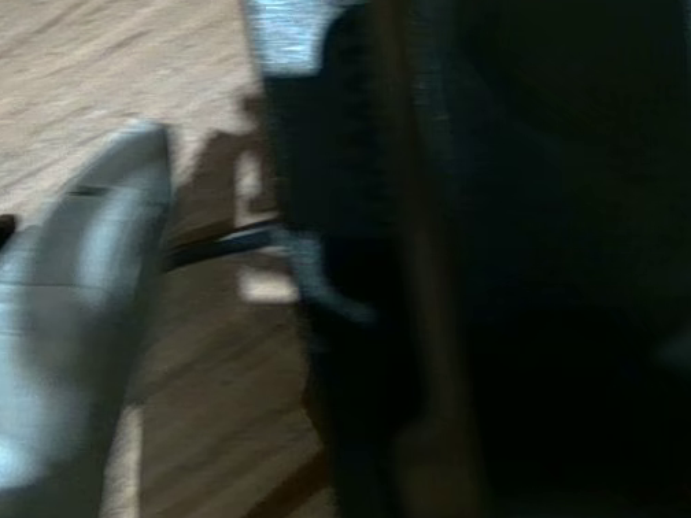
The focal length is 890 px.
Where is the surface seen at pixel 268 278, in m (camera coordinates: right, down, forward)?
(-0.016, 0.004, 0.179)

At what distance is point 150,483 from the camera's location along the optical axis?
0.19 meters

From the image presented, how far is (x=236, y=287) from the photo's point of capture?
0.591ft

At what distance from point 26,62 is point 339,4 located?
78 mm

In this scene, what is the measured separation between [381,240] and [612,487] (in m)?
0.04

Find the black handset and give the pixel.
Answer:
(507, 148)

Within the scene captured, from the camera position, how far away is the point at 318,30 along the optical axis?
134 millimetres

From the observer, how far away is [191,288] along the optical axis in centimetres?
18.0

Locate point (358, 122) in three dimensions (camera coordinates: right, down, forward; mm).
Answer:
(2, -21, 135)

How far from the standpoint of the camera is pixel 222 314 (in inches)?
7.15

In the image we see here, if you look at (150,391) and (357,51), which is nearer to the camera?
(357,51)

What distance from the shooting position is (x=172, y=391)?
18.6 centimetres

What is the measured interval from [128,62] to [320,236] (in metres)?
0.08

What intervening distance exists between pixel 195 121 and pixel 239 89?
1.1 centimetres

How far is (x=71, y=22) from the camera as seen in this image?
0.582ft

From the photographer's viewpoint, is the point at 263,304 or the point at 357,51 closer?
the point at 357,51

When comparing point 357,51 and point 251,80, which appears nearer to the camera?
point 357,51

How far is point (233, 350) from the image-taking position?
0.18 m
